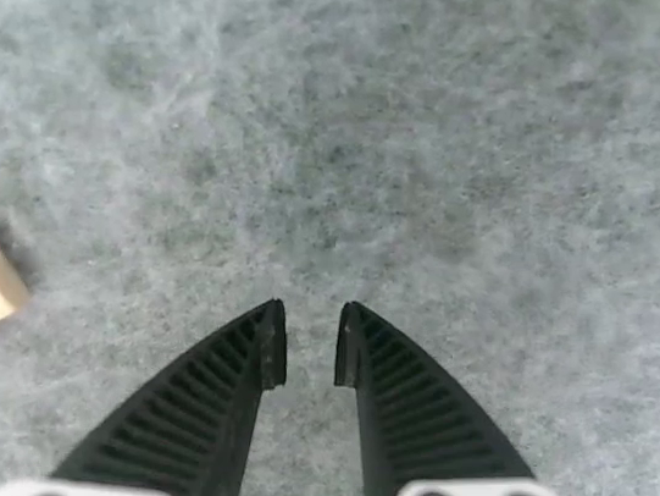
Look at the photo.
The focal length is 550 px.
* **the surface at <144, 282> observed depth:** 0.139 metres
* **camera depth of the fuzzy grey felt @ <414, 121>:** 0.125 metres
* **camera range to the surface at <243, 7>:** 0.116 metres
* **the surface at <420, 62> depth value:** 0.121 metres
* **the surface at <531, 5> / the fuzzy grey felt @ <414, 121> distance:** 0.034 metres
